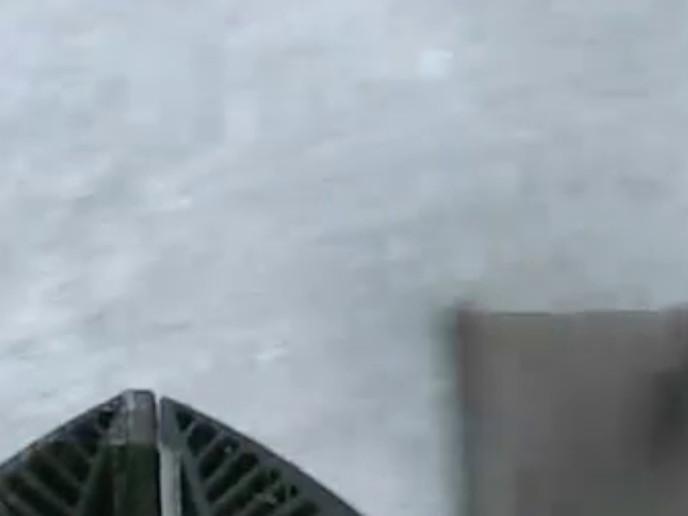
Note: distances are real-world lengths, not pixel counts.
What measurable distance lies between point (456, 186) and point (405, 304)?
3.2 centimetres

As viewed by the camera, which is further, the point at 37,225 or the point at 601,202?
the point at 601,202

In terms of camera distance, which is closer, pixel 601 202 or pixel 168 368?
pixel 168 368

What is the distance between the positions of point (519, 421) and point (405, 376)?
0.100 feet

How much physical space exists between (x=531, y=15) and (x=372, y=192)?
6.1 centimetres

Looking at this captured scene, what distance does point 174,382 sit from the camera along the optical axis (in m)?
0.213

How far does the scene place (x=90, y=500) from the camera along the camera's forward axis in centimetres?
10.0

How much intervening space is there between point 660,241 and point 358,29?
0.304 ft

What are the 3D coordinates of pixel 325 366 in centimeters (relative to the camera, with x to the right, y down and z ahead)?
(-0.4, 2.6, 22.3)

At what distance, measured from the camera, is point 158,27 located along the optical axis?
0.706ft

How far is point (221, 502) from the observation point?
9.9cm

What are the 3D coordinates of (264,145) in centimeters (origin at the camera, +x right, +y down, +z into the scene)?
(-1.9, -2.7, 22.1)

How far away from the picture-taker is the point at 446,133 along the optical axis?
0.233 m

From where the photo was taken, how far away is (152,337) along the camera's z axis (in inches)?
8.33

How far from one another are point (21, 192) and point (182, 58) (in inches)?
1.96

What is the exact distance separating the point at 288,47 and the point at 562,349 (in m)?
0.100

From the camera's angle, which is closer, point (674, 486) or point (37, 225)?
point (37, 225)

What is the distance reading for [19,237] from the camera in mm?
204

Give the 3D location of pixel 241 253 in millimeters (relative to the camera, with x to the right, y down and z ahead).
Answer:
(-24, -1, 218)

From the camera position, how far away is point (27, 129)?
0.206 m

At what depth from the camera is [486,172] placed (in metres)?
0.236
